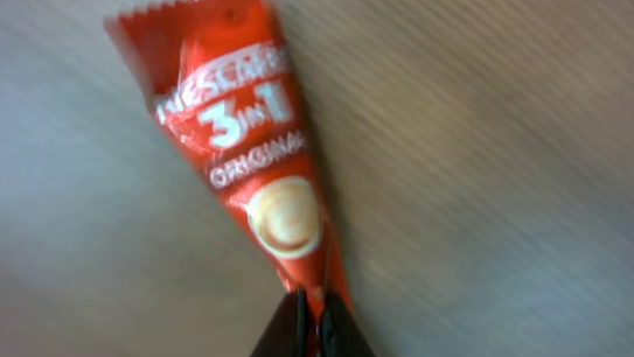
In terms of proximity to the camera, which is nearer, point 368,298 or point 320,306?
point 320,306

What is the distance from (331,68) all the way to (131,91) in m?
0.055

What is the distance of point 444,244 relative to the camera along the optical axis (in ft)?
0.346

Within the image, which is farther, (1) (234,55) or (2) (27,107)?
(2) (27,107)

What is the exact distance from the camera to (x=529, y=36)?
0.091 meters

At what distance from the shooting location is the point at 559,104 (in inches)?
3.69

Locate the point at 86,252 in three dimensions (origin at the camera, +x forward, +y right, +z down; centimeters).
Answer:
(11.7, -7.2, 2.3)

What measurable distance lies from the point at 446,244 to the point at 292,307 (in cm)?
4.8

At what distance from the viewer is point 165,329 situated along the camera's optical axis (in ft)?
0.398

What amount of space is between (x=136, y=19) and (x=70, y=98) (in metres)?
0.037

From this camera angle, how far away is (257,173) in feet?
0.284

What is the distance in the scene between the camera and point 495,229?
10.3cm

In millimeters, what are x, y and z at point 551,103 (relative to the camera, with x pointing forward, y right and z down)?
(94, 59, -19)

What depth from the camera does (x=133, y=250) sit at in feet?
0.378

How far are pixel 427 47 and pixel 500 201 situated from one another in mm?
45

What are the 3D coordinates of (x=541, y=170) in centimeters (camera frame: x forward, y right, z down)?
(9.8, 5.8, -0.2)

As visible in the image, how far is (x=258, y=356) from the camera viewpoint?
0.205 ft

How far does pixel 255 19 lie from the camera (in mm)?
85

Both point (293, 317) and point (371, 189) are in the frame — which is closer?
point (293, 317)

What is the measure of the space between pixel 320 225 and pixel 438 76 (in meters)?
0.048
